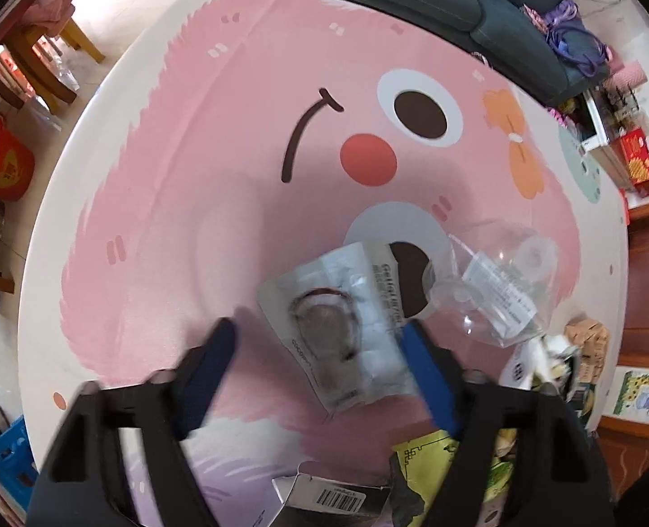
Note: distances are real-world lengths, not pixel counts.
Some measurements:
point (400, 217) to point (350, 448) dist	5.1 inches
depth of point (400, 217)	5.6 inches
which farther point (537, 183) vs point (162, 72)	Point (537, 183)
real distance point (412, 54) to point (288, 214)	6.6 inches
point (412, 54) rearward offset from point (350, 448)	1.5 inches
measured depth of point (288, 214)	5.2 inches
